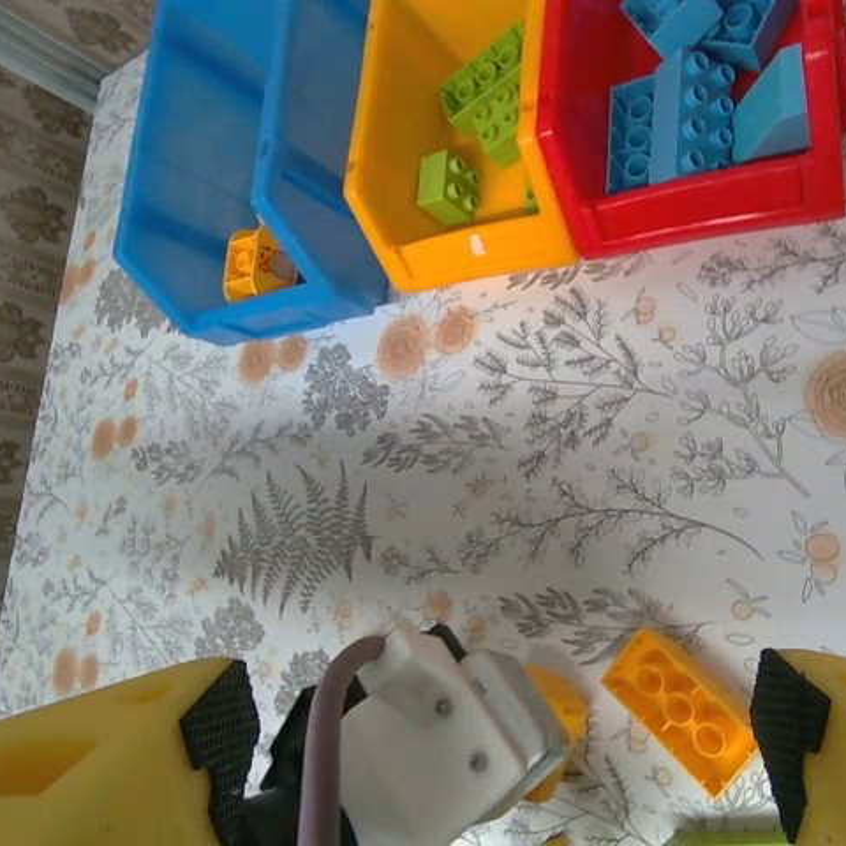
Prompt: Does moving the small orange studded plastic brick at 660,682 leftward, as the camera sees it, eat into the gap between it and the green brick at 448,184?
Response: yes

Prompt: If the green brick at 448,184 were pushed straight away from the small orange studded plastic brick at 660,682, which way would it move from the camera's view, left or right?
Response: left

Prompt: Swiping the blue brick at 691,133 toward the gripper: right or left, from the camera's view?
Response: left

